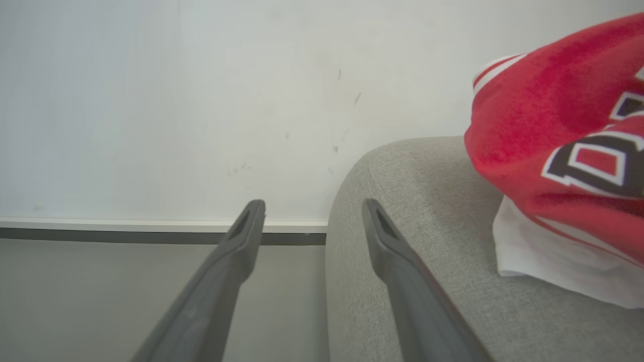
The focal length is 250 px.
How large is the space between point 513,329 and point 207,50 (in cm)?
46.7

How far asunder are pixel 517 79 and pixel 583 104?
1.38 inches

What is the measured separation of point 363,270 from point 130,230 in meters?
0.58

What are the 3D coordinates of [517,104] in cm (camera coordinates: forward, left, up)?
(13.1, -10.8, 5.4)

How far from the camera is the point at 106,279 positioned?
1.612 feet

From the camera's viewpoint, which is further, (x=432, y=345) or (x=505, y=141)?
(x=505, y=141)

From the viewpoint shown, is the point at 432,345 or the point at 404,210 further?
the point at 404,210

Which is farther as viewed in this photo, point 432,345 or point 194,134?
point 194,134

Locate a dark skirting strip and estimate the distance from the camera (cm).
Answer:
(100, 235), 55.9 cm

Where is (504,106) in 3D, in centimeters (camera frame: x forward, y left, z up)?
(13.5, -10.4, 5.4)

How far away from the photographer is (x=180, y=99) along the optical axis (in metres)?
0.40

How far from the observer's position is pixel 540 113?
0.12 m

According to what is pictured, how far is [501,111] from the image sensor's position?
5.38 inches

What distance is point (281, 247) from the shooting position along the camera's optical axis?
57.8 cm

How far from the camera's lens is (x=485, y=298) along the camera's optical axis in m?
0.13

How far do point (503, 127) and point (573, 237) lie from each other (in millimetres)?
66

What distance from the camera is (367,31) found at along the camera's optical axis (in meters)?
0.35

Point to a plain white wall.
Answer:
(151, 101)

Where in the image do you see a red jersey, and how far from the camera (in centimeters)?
(553, 115), 11.9 centimeters

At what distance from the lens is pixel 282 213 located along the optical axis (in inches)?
21.19

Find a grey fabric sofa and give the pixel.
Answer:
(427, 210)
